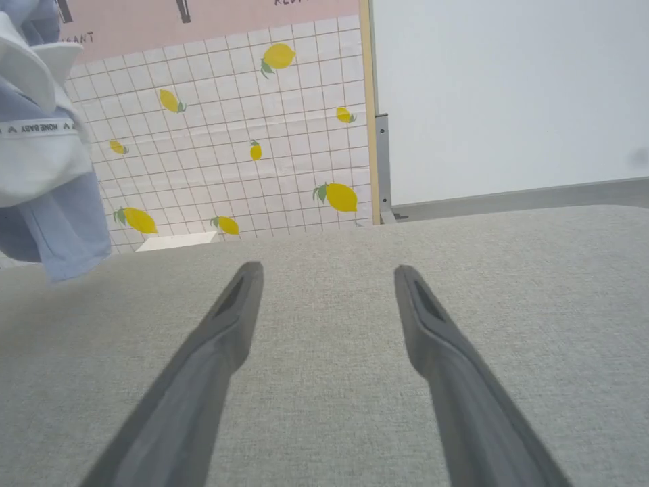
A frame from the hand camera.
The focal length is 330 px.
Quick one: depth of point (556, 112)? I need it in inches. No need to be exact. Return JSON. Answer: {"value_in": 35}
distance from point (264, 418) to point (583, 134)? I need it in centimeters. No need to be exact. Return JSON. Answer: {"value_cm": 110}
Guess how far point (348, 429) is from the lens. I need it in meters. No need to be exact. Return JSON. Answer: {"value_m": 0.18}
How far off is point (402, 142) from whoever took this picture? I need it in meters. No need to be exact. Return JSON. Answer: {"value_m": 0.93}
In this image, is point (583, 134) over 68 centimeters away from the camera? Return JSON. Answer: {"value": true}
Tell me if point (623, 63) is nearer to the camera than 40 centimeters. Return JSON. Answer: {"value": false}
